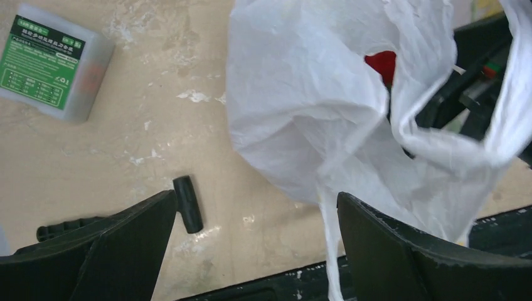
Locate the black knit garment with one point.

not in view

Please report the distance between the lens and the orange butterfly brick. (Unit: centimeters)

can't see any orange butterfly brick

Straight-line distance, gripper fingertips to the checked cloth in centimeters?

not found

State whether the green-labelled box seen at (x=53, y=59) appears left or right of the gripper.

left

